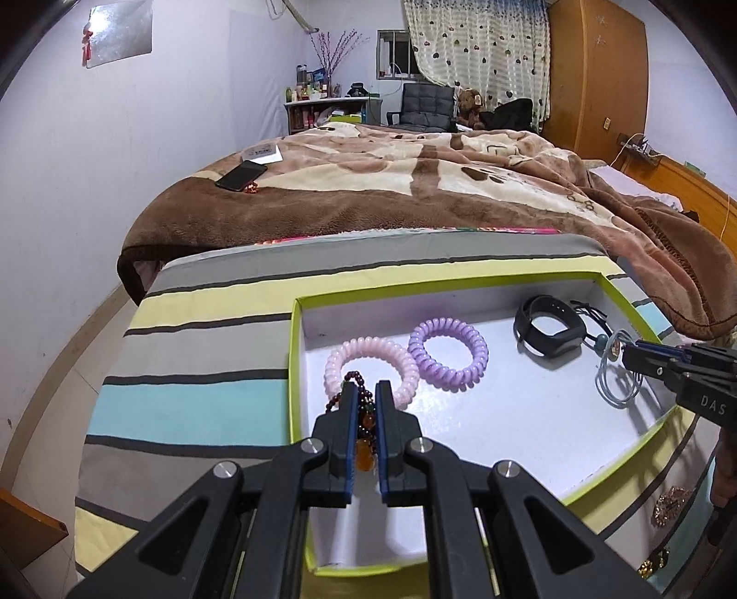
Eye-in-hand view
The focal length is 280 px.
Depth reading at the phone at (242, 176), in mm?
613
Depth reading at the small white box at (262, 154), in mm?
706
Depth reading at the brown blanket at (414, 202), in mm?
507
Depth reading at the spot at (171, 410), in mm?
142
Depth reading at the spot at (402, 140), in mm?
1015
